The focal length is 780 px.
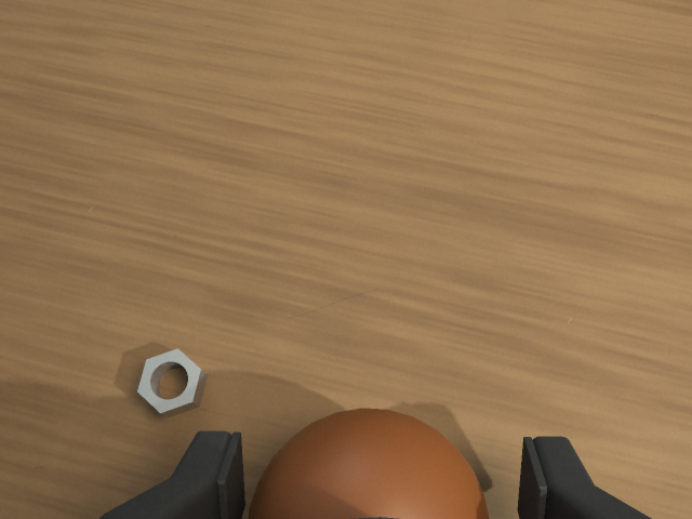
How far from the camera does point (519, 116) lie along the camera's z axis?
25.0 cm

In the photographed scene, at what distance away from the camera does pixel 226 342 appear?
0.757 ft

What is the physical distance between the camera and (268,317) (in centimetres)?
23.3

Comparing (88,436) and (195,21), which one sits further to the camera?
(195,21)

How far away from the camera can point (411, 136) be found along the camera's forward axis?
250mm

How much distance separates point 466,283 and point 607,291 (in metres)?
0.04

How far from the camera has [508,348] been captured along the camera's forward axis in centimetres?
22.5

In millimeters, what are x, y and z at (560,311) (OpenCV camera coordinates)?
(63, 15, 227)

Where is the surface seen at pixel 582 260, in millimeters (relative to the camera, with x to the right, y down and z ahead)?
(71, 0, 232)

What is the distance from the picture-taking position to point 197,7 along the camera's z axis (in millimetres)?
271

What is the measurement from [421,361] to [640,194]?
0.282 ft

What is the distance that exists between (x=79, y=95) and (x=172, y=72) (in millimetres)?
32

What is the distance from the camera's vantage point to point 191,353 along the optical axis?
0.23 m

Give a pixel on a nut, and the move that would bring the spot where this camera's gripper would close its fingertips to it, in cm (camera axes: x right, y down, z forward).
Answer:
(156, 374), offset (-6.3, -2.0, 3.0)

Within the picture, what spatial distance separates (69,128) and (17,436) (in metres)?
0.10

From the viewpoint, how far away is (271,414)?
0.22 m

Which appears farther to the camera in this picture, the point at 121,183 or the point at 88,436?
the point at 121,183
